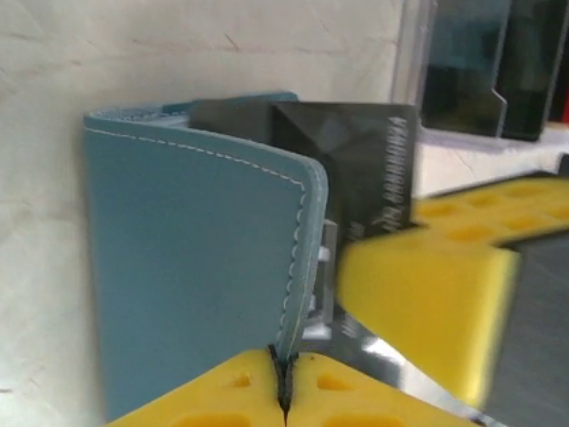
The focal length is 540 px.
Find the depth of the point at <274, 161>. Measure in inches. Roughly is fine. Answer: About 4 inches.
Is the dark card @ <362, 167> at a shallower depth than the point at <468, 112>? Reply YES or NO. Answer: YES.
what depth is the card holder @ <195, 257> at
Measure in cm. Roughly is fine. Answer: About 12 centimetres.
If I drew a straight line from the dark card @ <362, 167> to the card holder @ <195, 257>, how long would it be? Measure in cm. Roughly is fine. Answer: About 4 centimetres.
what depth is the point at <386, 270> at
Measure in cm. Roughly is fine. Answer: About 12 centimetres.
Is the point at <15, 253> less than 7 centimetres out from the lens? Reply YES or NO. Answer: NO.
